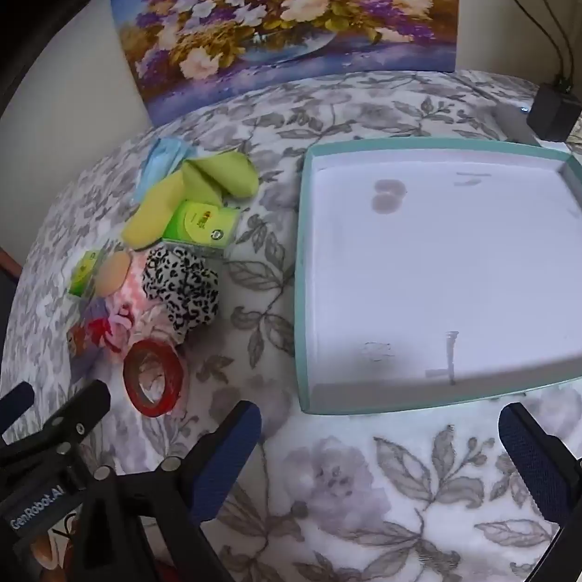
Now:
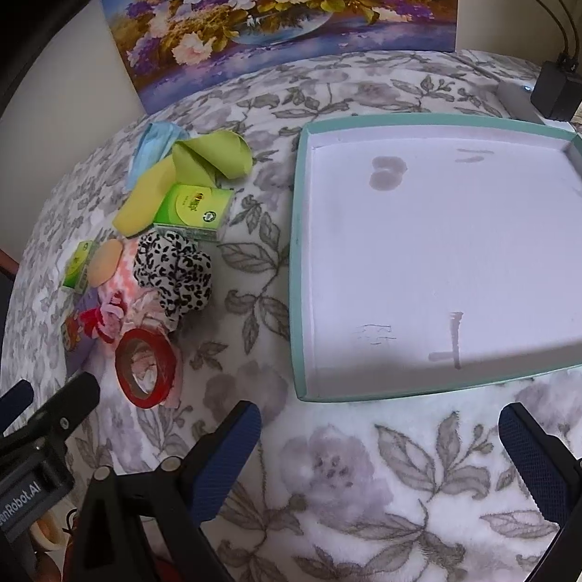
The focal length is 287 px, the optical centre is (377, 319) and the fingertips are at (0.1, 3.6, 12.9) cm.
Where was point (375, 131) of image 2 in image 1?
[377, 154]
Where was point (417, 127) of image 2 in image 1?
[417, 150]
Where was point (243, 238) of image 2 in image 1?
[249, 256]
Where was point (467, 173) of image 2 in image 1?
[465, 195]
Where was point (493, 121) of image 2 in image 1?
[491, 144]
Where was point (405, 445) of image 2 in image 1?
[403, 457]
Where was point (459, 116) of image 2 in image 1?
[457, 139]
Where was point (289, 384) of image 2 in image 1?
[293, 397]
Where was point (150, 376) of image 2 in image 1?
[157, 386]
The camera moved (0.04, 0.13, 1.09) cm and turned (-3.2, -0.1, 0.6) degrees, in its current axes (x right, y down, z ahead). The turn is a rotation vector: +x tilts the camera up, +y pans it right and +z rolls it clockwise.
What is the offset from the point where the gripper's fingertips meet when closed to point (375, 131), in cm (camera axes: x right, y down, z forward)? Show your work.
In image 1: (377, 154)
Lens distortion: too large to triangulate
Depth ≈ 22.3 cm
Right of the camera ≈ -0.2 cm
Down from the camera ≈ -17.3 cm
Offset = (right, down, depth) - fingertips = (-0.2, -17.3, 22.3) - (0.1, 3.6, 12.9) = (-0.3, -20.9, 9.4) cm
Between the fingers? no
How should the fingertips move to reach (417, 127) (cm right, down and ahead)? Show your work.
In image 1: (417, 150)
Lens distortion: too large to triangulate
Depth ≈ 22.1 cm
Right of the camera ≈ 3.7 cm
Down from the camera ≈ -17.8 cm
Offset = (right, down, depth) - fingertips = (3.7, -17.8, 22.1) - (0.1, 3.6, 12.9) = (3.6, -21.4, 9.2) cm
Between the fingers? no
